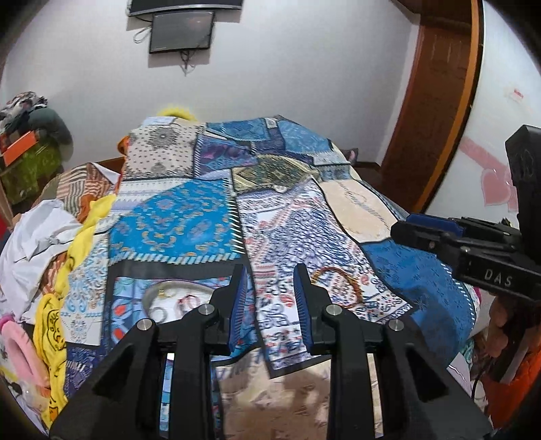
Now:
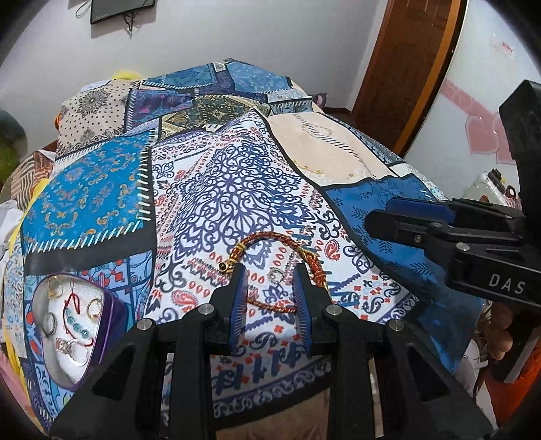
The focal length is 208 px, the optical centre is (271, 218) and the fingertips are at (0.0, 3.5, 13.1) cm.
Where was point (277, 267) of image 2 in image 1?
[336, 286]
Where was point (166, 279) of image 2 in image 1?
[274, 288]
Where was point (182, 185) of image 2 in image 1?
[267, 233]
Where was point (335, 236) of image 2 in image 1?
[366, 272]
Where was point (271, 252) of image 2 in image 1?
[332, 278]
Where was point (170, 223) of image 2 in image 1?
[263, 257]
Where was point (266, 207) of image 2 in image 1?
[329, 253]
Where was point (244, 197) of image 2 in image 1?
[317, 246]
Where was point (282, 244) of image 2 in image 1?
[338, 274]
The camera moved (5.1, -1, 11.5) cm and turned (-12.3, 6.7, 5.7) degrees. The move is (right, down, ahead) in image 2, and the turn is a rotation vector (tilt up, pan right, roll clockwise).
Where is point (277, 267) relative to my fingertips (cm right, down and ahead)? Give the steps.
In image 1: (336, 286)
Lens distortion: too large to triangulate
Estimated depth ≈ 13.6 cm
Right of the camera = (x - centre x) * depth / focal length = (277 - 271) * 13.6 / 208 = 0.4 cm
Down from the camera = (y - centre y) * depth / focal length = (267 - 218) * 13.6 / 208 = 3.2 cm
Offset = (right, down, depth) - fingertips = (0.4, 3.2, 13.6) - (0.0, 3.5, 13.1) = (0.4, -0.3, 0.5) cm
Is that point where the fingertips would close? maybe
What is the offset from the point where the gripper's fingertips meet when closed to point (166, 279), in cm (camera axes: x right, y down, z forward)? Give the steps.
In image 1: (274, 288)
Lens distortion: too large to triangulate
Estimated depth ≈ 11.8 cm
Right of the camera ≈ -6.8 cm
Down from the camera ≈ 3.9 cm
Offset = (right, down, depth) - fingertips = (-6.8, 3.9, 11.8) - (0.0, 3.5, 13.1) = (-6.8, 0.4, -1.3) cm
Is that point where the fingertips would close? no
